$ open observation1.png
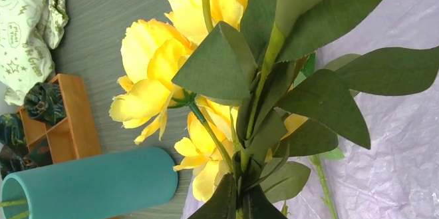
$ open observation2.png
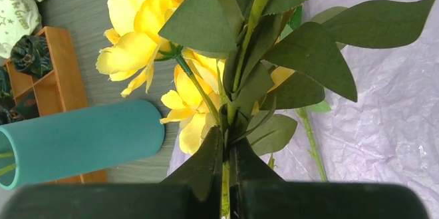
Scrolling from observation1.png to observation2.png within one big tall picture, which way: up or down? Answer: down
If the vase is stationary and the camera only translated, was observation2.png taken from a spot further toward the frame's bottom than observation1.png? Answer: yes
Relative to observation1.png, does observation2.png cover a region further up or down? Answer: down
